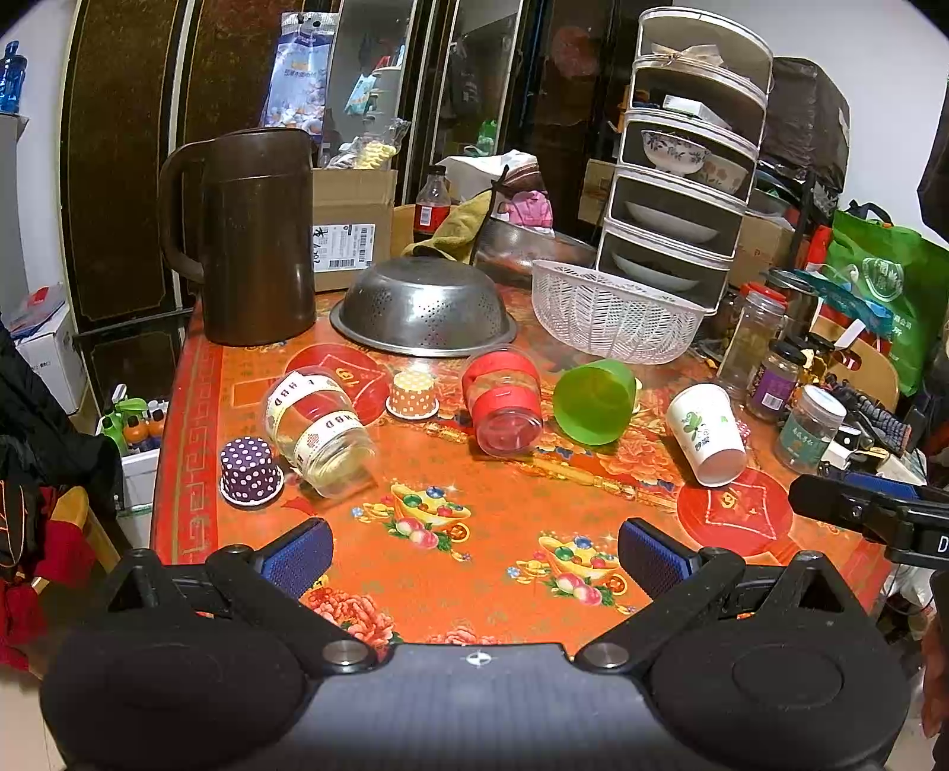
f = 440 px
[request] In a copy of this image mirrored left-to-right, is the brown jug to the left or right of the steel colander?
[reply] Right
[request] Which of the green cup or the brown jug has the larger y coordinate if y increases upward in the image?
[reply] The brown jug
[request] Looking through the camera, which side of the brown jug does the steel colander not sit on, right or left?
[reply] Left
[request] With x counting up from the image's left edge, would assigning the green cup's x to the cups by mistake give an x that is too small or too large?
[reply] Too large
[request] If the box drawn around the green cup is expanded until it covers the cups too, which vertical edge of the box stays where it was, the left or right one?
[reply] Right
